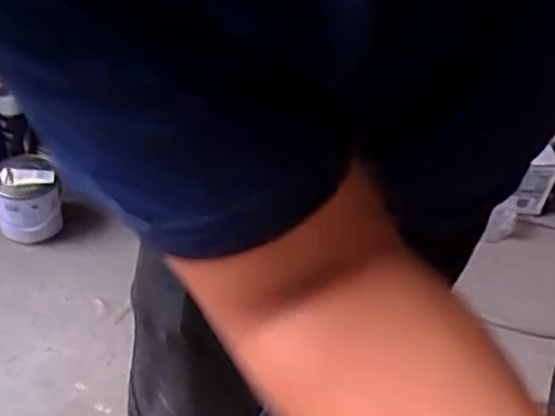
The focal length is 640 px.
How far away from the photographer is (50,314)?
4.286ft

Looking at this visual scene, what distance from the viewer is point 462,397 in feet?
0.799

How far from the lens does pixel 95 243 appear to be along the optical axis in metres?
1.496

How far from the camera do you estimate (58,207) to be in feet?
5.048

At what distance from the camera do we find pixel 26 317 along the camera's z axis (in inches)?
53.72

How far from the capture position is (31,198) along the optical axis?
4.801ft

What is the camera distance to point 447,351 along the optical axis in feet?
0.829

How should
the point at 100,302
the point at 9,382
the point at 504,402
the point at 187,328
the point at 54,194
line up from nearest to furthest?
1. the point at 504,402
2. the point at 187,328
3. the point at 9,382
4. the point at 100,302
5. the point at 54,194

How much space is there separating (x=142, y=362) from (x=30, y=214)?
96.1cm

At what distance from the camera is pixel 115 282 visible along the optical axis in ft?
4.779

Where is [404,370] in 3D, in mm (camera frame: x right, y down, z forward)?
(49, 63, 250)

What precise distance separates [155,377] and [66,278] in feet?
2.844

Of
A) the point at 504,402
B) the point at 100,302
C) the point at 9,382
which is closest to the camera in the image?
the point at 504,402

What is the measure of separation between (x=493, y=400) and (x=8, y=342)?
1.246 m

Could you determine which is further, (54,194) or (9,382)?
(54,194)

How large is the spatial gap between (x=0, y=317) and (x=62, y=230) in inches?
10.38

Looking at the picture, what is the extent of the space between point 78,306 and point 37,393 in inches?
7.40

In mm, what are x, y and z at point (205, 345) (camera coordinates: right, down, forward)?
(-62, 117, 548)

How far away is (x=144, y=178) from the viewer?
0.882ft

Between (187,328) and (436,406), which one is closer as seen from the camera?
(436,406)

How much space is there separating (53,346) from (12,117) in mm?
648

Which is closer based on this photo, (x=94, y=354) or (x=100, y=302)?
(x=94, y=354)

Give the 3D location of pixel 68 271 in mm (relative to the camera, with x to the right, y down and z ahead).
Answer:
(-460, 140, 1399)
